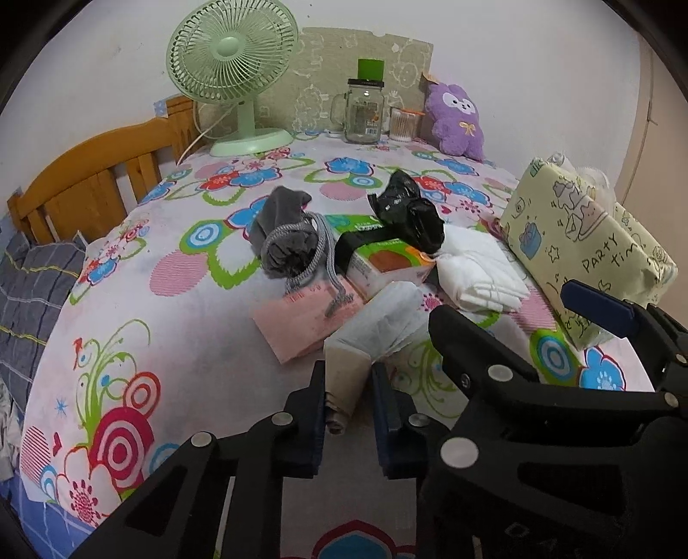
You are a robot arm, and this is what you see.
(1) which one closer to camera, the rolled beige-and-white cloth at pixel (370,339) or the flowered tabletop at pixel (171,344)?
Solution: the rolled beige-and-white cloth
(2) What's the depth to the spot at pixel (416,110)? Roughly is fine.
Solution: around 529 mm
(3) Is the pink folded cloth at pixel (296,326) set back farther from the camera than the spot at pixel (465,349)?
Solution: yes
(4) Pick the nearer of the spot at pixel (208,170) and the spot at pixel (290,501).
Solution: the spot at pixel (290,501)
